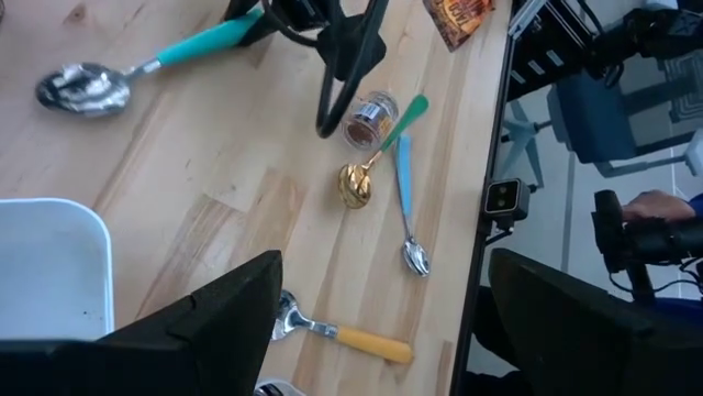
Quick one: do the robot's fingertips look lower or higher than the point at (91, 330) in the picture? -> higher
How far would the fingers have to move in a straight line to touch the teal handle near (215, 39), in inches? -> 10.7 in
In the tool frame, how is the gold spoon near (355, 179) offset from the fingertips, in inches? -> 0.4 in to the left / 1.6 in down / 9.0 in forward
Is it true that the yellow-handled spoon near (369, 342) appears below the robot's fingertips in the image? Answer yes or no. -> yes
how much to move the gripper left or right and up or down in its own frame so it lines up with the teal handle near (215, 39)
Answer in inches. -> 5.0 in to the left / 3.2 in up
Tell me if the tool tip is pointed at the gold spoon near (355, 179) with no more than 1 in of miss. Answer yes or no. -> no
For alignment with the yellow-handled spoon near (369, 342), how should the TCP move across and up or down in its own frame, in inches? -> 0.1 in to the right / 7.2 in down
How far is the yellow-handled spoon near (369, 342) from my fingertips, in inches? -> 9.9 in
